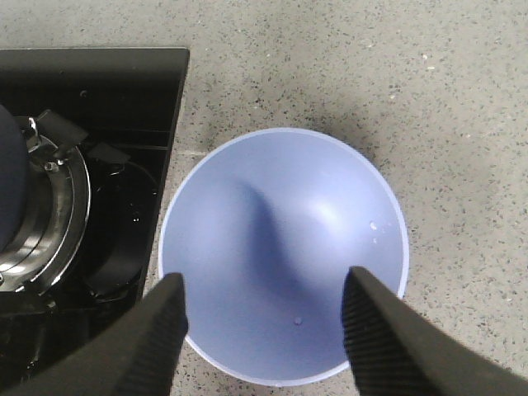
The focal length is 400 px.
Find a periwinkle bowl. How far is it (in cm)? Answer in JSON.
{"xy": [285, 248], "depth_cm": 29.8}
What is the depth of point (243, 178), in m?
0.291
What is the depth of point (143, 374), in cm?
7.8
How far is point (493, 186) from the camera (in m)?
0.283
